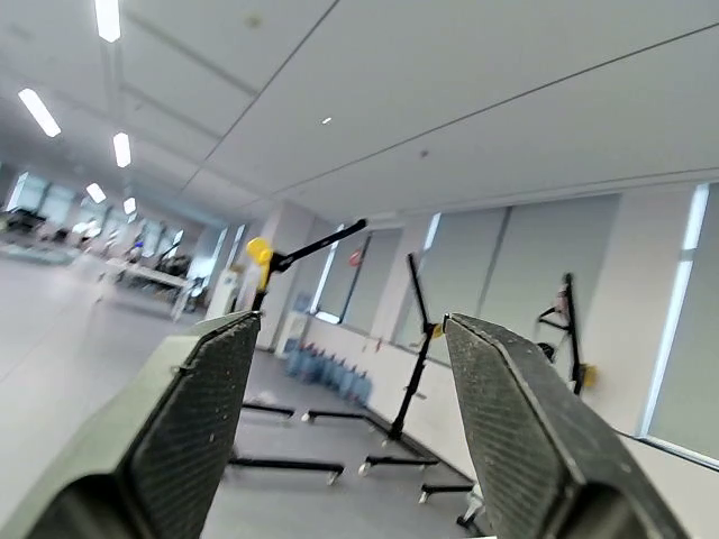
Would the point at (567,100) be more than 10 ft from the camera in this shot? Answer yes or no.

no

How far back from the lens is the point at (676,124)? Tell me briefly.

Close to 5.9 ft.

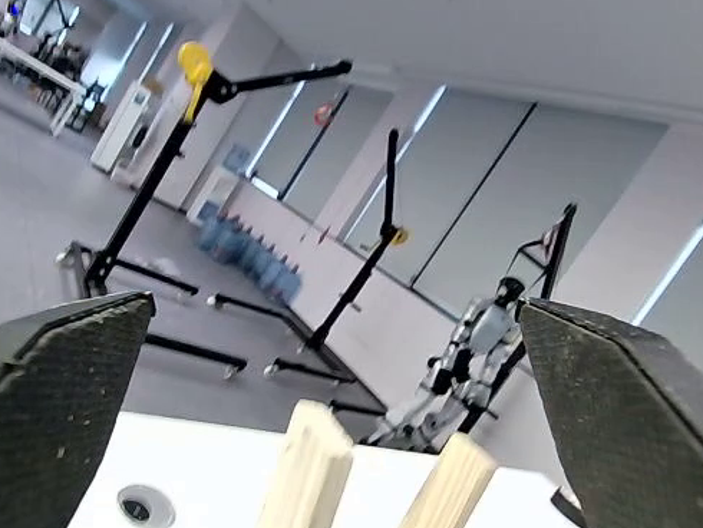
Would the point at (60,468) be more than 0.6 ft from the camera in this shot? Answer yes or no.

no

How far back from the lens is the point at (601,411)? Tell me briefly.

Close to 0.2 ft.

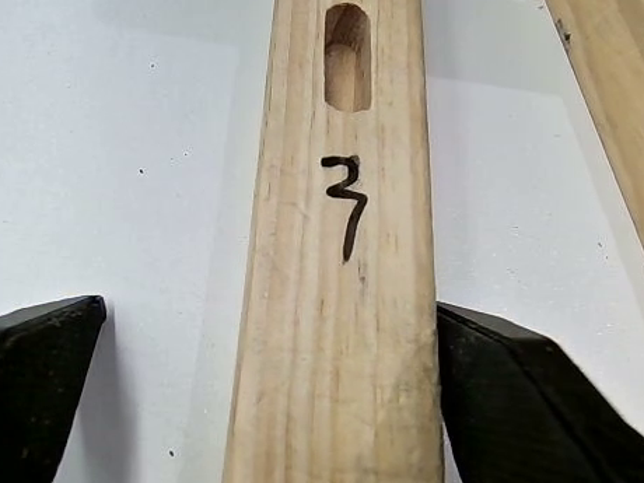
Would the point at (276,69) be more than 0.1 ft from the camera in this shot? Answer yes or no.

yes

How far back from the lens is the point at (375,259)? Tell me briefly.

Close to 0.3 ft.

